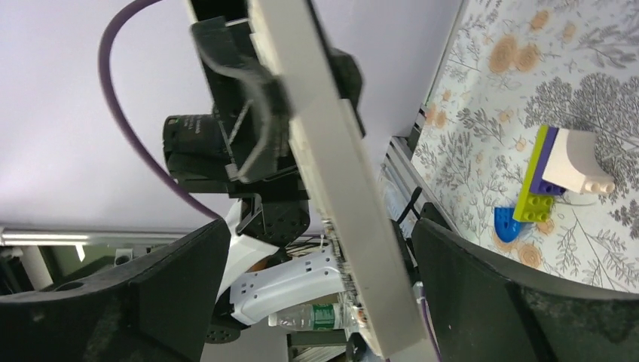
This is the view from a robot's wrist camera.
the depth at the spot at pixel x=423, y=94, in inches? 25.8 in
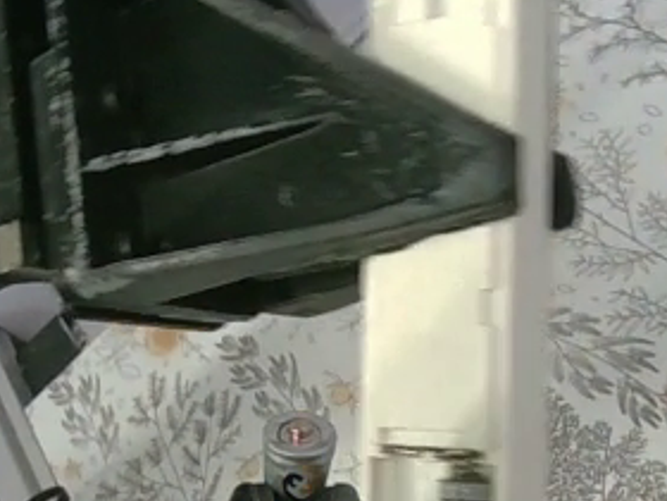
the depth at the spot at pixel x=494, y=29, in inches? 7.2 in
